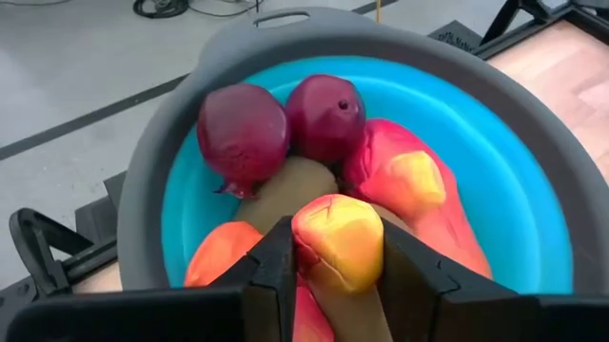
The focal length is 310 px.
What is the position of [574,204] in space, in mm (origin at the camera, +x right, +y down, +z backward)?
(116, 13, -132)

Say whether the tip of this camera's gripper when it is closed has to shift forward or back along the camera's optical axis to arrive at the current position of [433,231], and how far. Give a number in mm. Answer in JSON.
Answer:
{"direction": "forward", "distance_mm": 29}

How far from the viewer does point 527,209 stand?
0.148 meters

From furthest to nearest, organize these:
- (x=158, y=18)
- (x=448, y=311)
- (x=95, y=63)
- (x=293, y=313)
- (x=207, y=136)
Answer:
1. (x=158, y=18)
2. (x=95, y=63)
3. (x=207, y=136)
4. (x=293, y=313)
5. (x=448, y=311)

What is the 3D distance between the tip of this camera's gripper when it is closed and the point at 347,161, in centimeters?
6.2

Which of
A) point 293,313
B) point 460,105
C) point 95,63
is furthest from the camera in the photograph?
point 95,63

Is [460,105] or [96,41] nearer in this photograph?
[460,105]

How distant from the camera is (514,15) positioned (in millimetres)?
546

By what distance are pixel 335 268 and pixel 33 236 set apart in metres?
0.341

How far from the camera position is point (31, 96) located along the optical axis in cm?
155.0

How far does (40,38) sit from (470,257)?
7.972 feet

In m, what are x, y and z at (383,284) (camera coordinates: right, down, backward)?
(0.022, 0.032, -0.089)

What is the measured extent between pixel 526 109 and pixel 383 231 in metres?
0.116

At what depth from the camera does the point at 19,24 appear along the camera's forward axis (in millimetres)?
1809

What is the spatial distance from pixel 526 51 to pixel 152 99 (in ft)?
5.131

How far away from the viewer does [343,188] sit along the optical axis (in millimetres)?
162

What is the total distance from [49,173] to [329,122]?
1.634 m

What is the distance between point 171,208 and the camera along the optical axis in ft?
0.430

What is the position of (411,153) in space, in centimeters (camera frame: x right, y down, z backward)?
(4.5, -0.9, -13.2)

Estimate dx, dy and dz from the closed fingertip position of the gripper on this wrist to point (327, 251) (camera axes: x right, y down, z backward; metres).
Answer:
(-0.004, 0.003, 0.023)

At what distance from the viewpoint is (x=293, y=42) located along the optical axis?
17.4 cm

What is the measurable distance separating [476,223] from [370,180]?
70mm

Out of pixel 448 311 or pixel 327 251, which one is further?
pixel 327 251

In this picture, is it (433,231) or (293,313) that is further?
(433,231)

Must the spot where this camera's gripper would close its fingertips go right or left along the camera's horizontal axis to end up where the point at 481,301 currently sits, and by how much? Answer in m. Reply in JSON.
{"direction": "right", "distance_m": 0.017}

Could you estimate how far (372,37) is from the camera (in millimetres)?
177

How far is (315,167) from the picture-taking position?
0.157m
